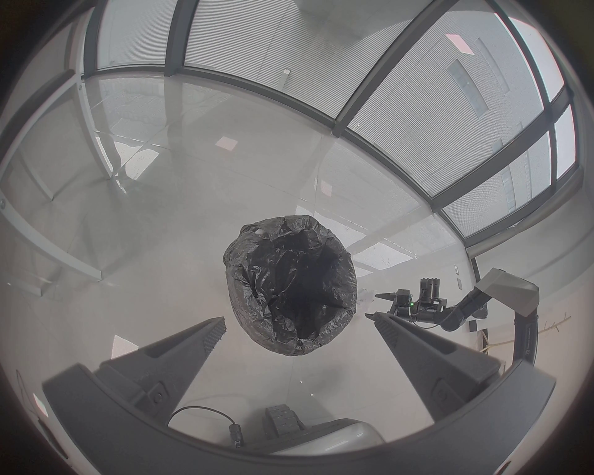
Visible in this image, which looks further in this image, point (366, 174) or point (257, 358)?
point (366, 174)

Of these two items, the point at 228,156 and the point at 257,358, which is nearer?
the point at 257,358

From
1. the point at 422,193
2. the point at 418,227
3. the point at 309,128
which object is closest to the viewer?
the point at 309,128

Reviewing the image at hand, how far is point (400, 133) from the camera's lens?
101.7cm

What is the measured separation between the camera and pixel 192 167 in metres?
0.503

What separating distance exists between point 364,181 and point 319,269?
2.849 feet

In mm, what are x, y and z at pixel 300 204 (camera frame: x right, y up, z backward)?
(13, 144, -649)

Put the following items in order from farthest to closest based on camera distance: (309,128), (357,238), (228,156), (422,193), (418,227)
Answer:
(422,193) → (418,227) → (309,128) → (357,238) → (228,156)

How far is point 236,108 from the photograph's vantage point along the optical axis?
0.756m

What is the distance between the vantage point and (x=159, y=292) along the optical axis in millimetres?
328

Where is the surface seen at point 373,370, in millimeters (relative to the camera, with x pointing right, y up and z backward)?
(303, -522, -482)

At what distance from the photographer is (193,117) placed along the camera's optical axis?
23.48 inches

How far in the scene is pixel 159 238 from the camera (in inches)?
14.76

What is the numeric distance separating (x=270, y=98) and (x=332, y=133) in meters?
0.554

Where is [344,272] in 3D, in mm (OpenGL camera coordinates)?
(93, -66, -306)

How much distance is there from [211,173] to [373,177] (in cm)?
105.5

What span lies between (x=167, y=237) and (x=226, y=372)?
40.9cm

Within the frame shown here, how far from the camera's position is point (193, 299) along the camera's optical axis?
36.2 centimetres

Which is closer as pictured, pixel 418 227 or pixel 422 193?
pixel 418 227

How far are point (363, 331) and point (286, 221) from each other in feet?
1.769

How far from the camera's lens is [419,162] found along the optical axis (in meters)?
1.179

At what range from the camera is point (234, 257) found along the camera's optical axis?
0.767 ft

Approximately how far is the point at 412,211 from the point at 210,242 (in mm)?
1458
